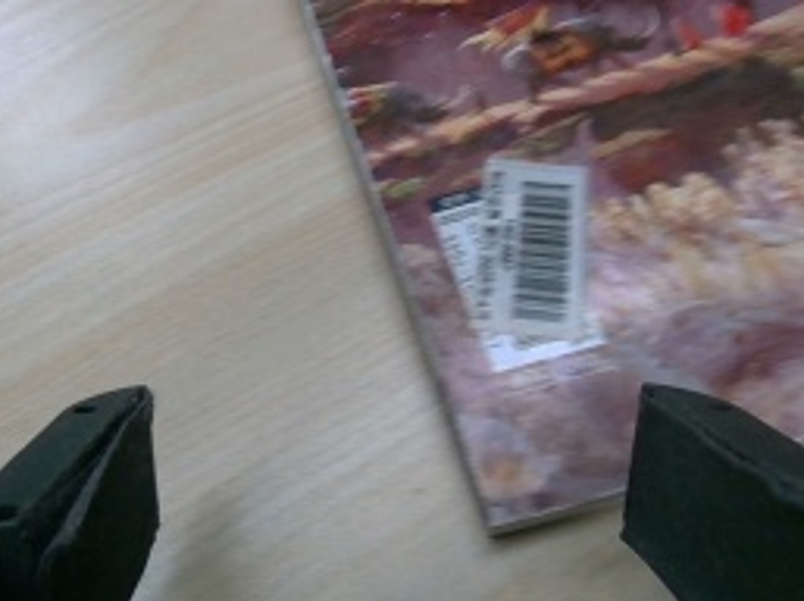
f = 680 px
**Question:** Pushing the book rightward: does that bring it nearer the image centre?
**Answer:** No

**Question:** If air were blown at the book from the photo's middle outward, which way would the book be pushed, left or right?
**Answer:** Right

